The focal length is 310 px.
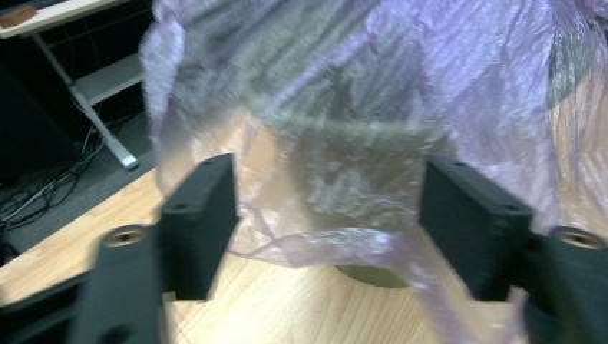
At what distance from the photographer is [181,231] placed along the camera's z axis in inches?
2.94

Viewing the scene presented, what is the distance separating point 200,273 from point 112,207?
43.8 centimetres

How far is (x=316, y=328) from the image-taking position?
0.902 feet

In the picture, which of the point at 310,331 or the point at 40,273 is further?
the point at 40,273

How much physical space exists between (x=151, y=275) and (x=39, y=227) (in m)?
1.818

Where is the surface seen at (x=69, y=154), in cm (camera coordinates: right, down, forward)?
(-116.9, -9.1, 153.8)

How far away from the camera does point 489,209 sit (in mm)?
73

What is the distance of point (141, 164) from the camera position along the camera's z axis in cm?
164.4

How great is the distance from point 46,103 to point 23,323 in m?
1.922

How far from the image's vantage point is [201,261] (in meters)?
0.079

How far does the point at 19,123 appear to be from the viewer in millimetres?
1374

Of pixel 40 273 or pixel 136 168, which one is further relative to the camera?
pixel 136 168

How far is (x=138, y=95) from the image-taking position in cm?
206.5

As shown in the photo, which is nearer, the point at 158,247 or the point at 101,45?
the point at 158,247

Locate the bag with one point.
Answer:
[344,108]

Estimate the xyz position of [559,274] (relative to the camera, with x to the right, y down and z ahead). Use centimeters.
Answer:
(5.0, 2.0, 6.0)

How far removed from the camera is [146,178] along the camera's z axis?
0.477 metres

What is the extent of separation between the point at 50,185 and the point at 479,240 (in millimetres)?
2056
